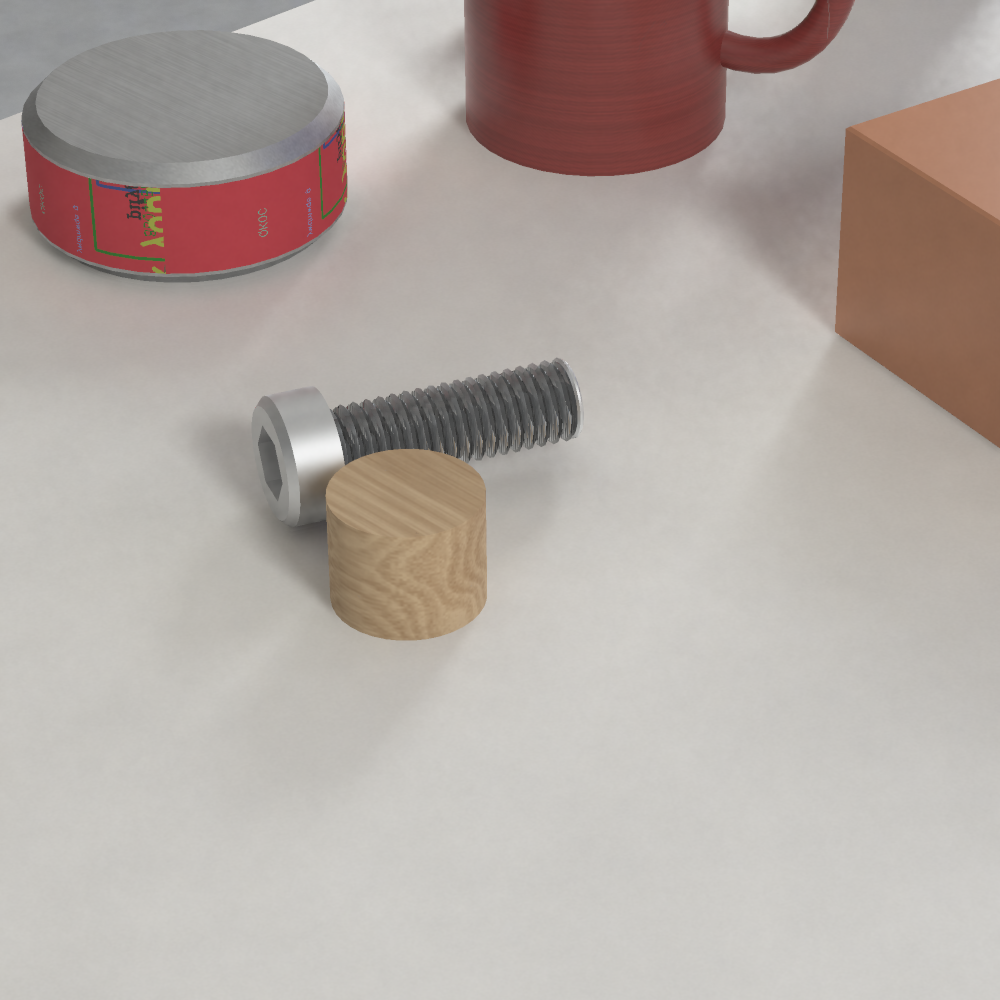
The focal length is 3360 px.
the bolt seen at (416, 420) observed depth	30.5 in
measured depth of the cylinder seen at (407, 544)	28.6 in
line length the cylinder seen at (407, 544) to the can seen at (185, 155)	6.8 in
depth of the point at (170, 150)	33.8 in
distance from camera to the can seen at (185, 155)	33.7 in
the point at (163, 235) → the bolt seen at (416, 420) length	4.7 in
